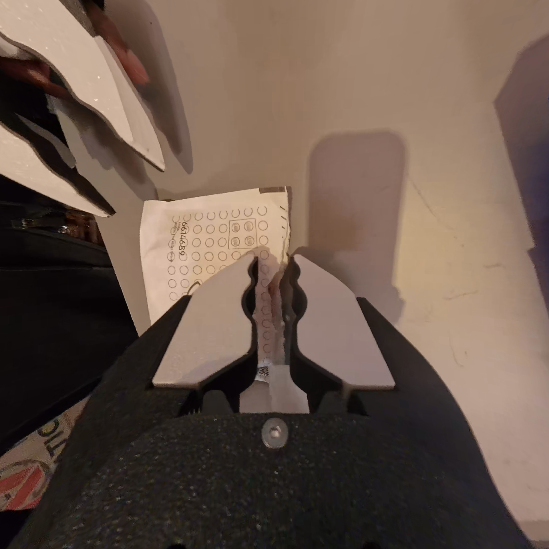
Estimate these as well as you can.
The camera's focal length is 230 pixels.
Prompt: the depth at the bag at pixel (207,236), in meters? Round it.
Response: 0.15m.

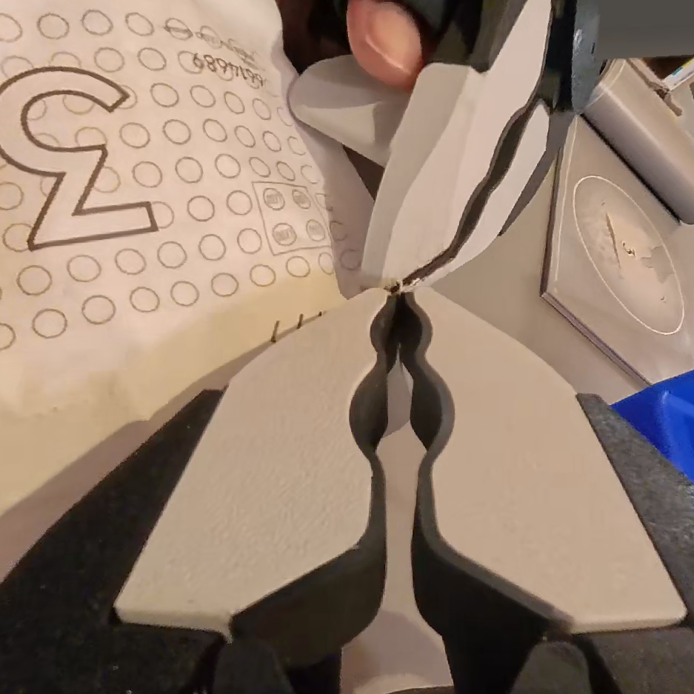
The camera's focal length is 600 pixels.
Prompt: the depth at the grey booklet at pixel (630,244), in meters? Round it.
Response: 0.35m.

